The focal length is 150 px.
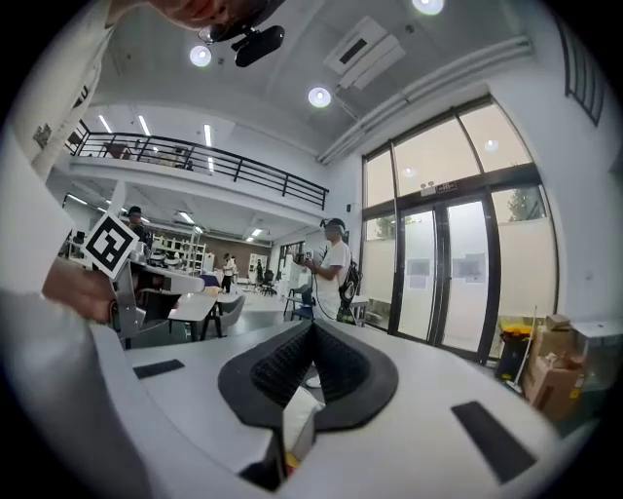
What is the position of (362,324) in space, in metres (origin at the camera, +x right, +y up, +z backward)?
(0.785, -1.190, -2.126)

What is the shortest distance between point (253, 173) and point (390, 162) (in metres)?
3.384

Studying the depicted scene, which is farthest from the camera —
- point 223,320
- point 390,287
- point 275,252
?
point 275,252

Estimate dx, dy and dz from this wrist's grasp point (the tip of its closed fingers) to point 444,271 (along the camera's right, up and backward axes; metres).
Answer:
(2.040, -0.294, -1.719)

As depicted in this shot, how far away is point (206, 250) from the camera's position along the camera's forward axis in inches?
219.38

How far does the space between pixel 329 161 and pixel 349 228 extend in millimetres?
2594

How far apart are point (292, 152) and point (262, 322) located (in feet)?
15.271

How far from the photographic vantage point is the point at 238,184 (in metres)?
2.891

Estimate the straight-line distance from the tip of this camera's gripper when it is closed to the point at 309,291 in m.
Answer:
2.592

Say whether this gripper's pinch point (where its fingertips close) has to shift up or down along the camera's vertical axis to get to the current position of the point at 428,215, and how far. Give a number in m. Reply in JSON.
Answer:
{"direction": "up", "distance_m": 0.632}

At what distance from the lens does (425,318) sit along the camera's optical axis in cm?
192.5

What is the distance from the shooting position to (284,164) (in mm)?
3855

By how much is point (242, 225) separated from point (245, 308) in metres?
3.063

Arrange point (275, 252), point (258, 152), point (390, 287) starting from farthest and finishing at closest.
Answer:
point (275, 252) > point (258, 152) > point (390, 287)

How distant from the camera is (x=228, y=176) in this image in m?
3.123

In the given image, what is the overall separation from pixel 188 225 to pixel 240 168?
4.621m

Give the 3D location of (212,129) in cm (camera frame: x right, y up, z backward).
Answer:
(-325.1, 388.4, -342.4)

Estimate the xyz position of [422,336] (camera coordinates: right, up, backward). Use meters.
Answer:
(1.809, -1.445, -1.881)

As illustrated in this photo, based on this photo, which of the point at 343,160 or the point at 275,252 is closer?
the point at 343,160

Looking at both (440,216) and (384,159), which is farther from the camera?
(384,159)

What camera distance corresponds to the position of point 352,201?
3432mm

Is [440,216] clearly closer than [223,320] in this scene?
No

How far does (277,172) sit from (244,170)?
887 millimetres

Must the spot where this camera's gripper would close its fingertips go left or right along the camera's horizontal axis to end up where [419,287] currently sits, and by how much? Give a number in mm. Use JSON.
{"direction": "right", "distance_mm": 1806}

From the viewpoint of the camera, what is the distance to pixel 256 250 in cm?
604.9

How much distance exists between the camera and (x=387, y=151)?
3.068 metres

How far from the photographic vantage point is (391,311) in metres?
2.436
